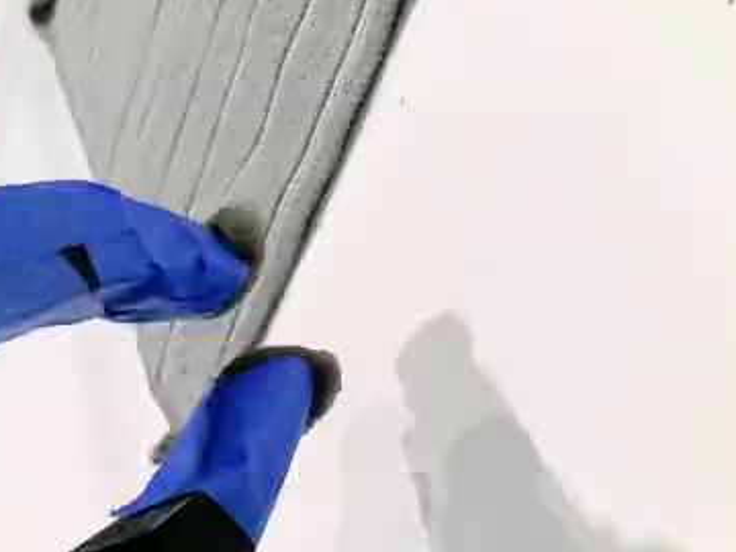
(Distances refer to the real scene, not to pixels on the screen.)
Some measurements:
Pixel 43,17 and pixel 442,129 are 31.8 cm apart.
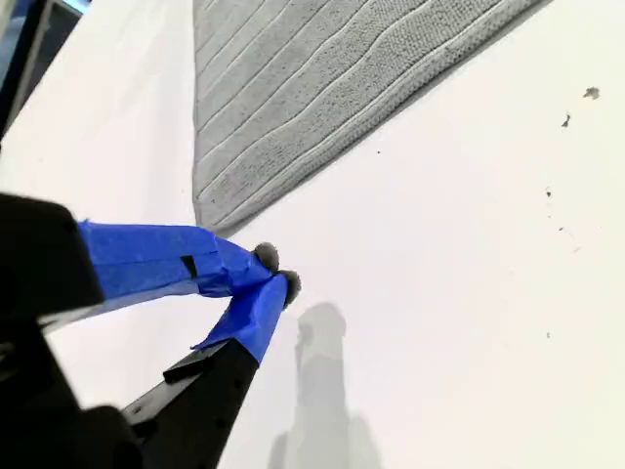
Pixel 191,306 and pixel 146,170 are 12.6 cm apart.
